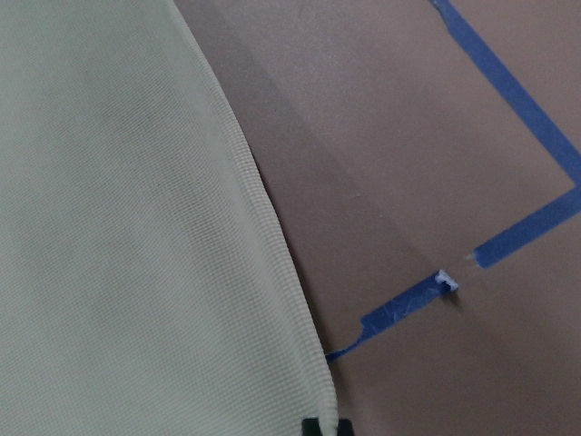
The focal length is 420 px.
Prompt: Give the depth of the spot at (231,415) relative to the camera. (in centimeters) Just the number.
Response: 18.7

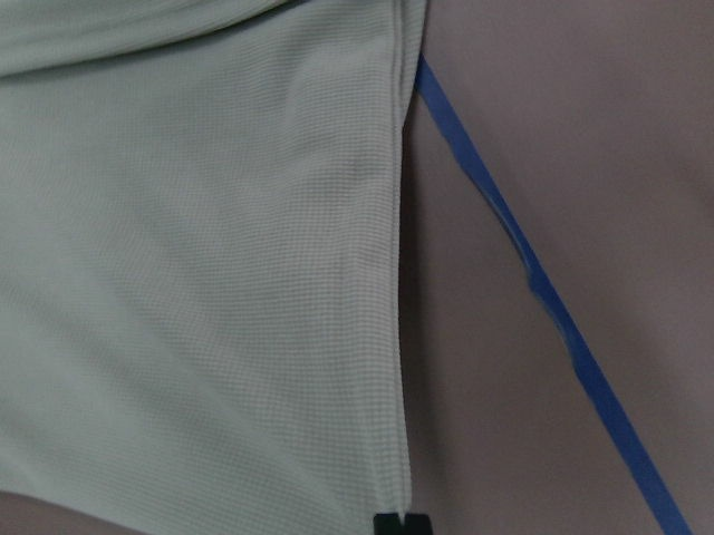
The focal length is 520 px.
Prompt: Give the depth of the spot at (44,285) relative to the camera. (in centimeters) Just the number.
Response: 27.8

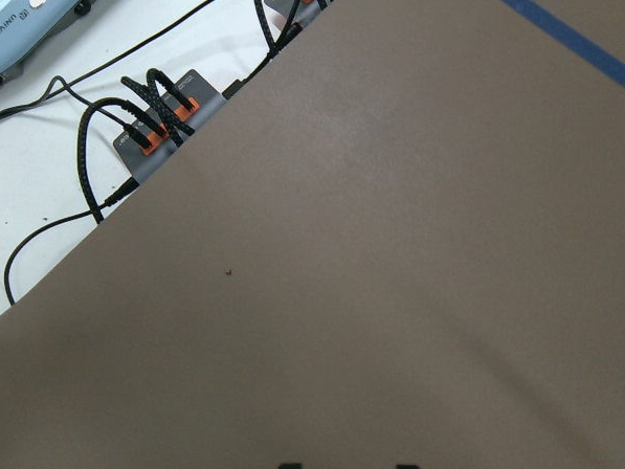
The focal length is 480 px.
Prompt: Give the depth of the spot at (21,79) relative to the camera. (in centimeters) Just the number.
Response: 46.4

